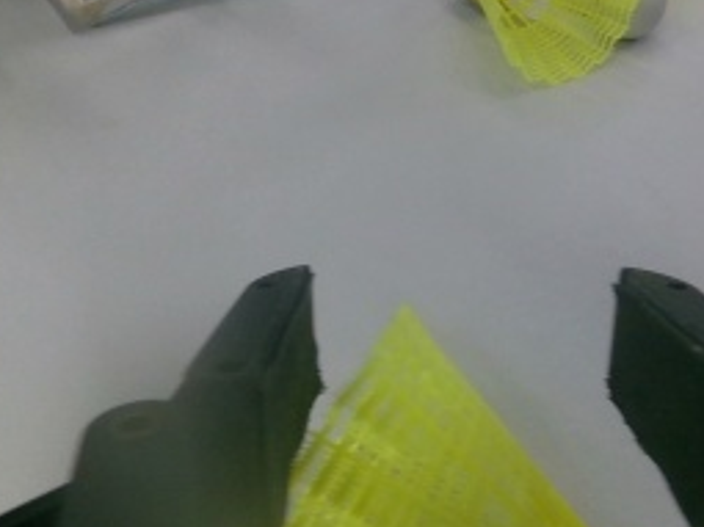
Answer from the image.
<question>Distance of the yellow shuttlecock @ (434, 495) from the lens? Answer in centimetres. No need to be exact.</question>
<answer>The z-distance from the camera to the yellow shuttlecock @ (434, 495) is 10 cm.</answer>
<question>What's the z-distance of the spot at (346, 92) from the camera? Answer in centimetres. No need to be exact.</question>
<answer>Judging by eye, the spot at (346, 92) is 23 cm from the camera.</answer>
<question>Please report the distance between the lens and the spot at (111, 15). Answer in centimetres. No need to be exact.</question>
<answer>The range from the camera to the spot at (111, 15) is 28 cm.</answer>
<question>If you stretched a string from the yellow shuttlecock @ (434, 495) straight to the spot at (346, 92), how long would it be? Answer in centimetres. No need to be exact.</question>
<answer>Measured in 3D, the distance from the yellow shuttlecock @ (434, 495) to the spot at (346, 92) is 17 cm.</answer>
